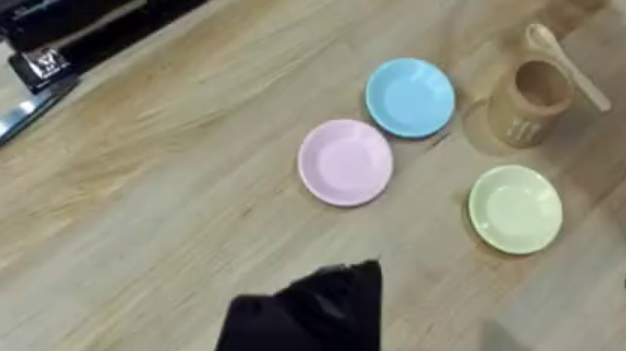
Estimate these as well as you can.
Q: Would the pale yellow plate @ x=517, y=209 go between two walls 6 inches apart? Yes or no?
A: Yes.
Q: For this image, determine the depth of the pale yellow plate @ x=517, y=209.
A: Approx. 18.3 inches.
